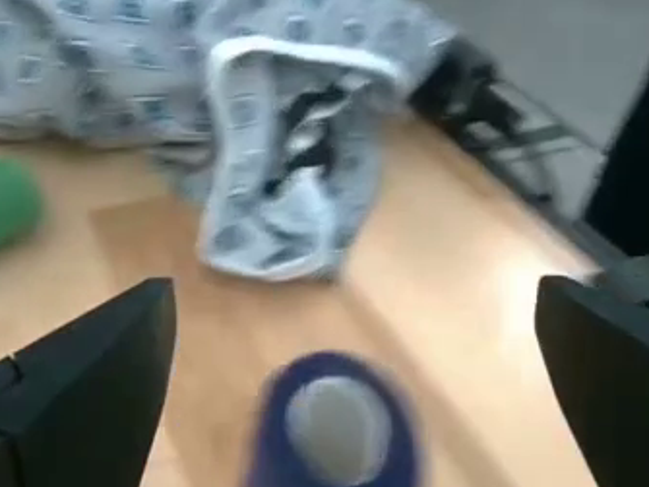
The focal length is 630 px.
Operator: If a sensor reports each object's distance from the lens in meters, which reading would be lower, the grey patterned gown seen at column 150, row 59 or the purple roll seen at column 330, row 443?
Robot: the purple roll
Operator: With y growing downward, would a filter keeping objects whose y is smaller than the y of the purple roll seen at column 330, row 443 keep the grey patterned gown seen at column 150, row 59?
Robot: yes
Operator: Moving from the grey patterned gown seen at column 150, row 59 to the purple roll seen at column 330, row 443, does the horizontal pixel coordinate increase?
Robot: yes
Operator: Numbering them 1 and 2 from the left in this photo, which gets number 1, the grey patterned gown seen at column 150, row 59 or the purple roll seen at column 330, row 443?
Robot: the grey patterned gown
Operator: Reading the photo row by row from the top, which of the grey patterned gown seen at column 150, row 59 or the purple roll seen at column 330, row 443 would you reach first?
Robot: the grey patterned gown
